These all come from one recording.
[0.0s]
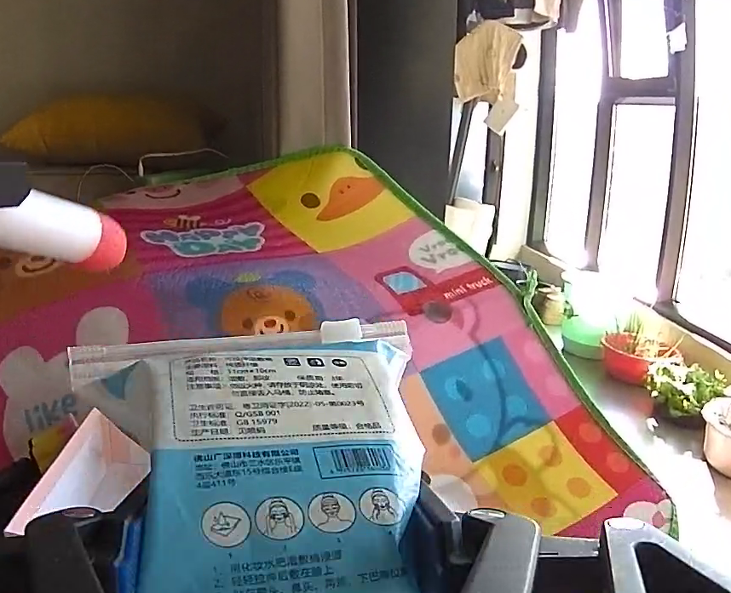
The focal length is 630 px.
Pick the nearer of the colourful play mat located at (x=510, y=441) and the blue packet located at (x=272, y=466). the blue packet
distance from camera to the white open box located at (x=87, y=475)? 415 millimetres
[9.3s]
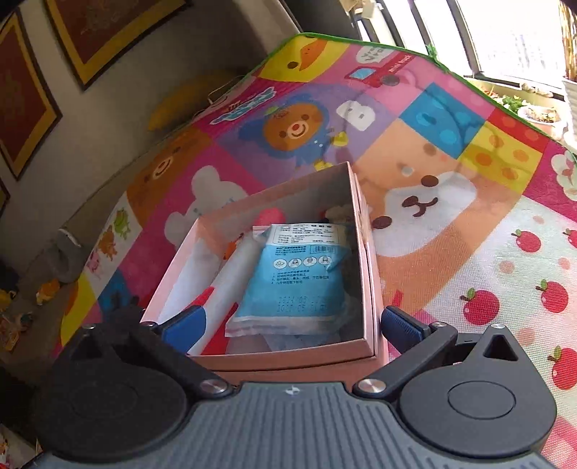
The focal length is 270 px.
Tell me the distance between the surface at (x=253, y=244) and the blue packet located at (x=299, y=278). 89 millimetres
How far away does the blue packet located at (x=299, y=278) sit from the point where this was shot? 181 millimetres
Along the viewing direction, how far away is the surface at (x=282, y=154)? 351 millimetres
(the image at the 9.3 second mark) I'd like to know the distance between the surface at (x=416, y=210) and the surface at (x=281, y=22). 540 millimetres
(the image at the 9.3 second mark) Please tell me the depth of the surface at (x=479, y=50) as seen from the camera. 1473 millimetres
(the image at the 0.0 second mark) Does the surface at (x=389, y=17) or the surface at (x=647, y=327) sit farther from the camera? the surface at (x=647, y=327)
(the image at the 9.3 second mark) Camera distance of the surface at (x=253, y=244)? 256 millimetres
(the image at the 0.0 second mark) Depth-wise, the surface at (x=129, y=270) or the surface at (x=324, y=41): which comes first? the surface at (x=129, y=270)
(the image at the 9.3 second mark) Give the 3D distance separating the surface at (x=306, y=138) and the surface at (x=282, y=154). 40 millimetres
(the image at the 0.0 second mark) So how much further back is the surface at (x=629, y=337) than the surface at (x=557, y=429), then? 1934 millimetres
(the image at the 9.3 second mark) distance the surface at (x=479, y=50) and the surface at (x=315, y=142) 2541 millimetres
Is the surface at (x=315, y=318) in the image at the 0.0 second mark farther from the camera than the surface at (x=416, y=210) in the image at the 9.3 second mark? yes
